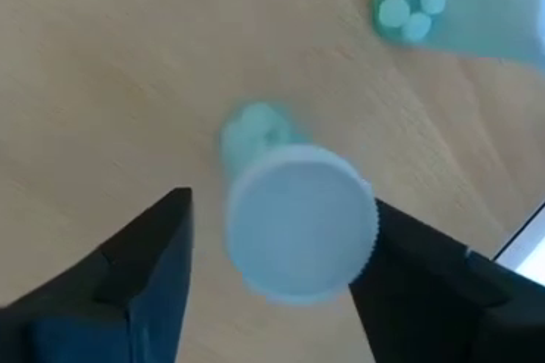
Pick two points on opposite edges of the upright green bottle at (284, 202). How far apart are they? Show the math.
True size ≈ 2.3 cm
Edges: (225, 206), (373, 198)
Size in pixels = √((373 − 225)² + (206 − 198)²) = 148 px
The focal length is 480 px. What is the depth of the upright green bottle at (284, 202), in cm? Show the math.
Depth = focal length × true size / size in pixels = 480 × 2.3 / 148 = 7.5 cm
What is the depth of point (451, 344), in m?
0.064
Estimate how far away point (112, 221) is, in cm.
13.4
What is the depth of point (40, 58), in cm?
12.0
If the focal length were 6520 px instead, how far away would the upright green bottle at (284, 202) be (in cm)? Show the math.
Depth = focal length × true size / size in pixels = 6520 × 2.3 / 148 = 101.3 cm
